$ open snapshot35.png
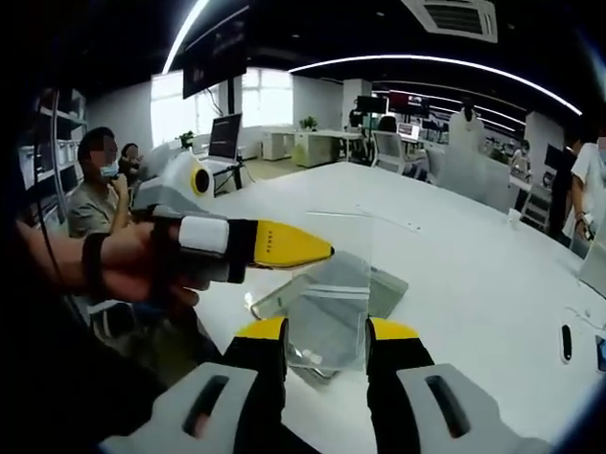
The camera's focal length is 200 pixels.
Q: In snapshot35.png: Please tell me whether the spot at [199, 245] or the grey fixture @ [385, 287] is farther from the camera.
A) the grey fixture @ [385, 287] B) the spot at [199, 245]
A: A)
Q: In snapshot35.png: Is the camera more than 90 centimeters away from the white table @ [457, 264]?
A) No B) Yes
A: A)
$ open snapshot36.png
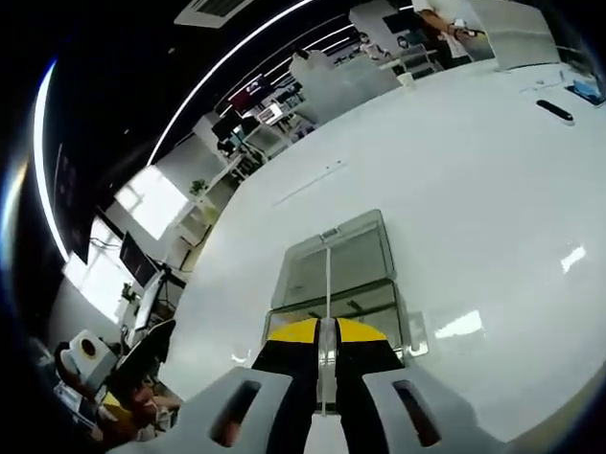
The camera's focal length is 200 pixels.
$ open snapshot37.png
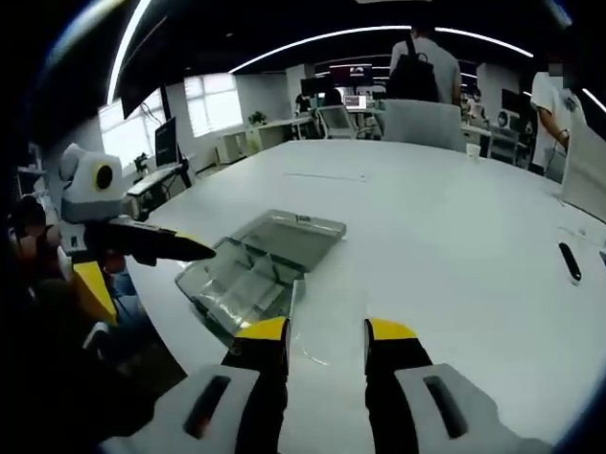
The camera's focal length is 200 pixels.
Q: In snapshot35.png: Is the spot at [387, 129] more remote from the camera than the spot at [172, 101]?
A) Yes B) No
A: B)
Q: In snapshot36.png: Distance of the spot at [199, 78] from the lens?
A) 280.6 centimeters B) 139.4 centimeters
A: A)
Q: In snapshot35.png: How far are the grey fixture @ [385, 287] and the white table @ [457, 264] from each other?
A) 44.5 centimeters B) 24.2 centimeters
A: B)
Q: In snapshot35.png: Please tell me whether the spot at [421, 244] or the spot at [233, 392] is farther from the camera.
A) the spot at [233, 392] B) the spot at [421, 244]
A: B)
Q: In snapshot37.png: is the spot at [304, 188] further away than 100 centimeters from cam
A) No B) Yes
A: A)
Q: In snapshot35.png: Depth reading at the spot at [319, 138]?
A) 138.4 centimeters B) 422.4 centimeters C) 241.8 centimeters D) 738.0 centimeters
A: B)
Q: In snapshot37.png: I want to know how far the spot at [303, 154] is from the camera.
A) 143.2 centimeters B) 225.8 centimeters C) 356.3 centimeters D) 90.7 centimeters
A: D)
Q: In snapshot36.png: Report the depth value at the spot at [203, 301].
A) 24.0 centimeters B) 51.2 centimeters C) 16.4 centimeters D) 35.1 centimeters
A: B)
